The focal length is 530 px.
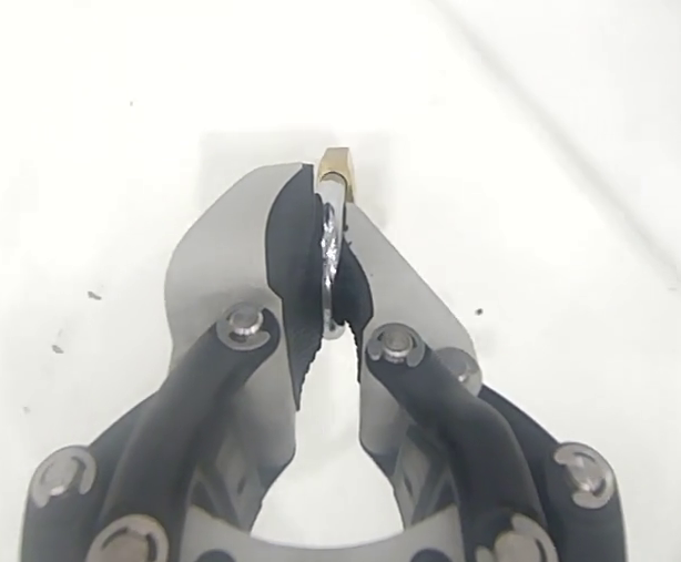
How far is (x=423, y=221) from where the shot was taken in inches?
7.70

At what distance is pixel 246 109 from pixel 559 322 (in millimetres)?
144

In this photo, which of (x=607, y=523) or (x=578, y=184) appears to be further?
(x=578, y=184)

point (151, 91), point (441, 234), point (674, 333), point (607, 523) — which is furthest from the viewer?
point (674, 333)

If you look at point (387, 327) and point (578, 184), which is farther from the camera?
point (578, 184)

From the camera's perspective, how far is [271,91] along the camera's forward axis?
0.180 m

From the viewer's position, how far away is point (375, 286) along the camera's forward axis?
10.1cm

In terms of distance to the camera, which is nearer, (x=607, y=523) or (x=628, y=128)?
(x=607, y=523)

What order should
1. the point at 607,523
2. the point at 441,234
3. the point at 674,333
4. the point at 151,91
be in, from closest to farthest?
the point at 607,523 → the point at 151,91 → the point at 441,234 → the point at 674,333

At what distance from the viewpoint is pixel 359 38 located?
178 millimetres

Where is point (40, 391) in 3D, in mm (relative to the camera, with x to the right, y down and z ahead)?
(-110, 41, 196)

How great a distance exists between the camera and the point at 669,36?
18.7 centimetres

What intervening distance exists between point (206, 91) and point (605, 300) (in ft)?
0.562

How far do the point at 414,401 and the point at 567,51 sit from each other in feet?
0.525

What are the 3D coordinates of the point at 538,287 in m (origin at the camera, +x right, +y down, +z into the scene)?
(0.076, 0.003, 0.206)

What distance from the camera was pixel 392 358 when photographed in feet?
0.291

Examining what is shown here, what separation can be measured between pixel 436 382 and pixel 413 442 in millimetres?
10

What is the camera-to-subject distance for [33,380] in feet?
0.640

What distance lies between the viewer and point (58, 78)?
0.172 metres

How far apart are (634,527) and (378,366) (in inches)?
8.40

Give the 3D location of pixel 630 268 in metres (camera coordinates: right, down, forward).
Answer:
(0.114, -0.005, 0.209)

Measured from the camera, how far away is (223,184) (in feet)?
0.609

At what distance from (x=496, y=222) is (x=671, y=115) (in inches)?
3.14
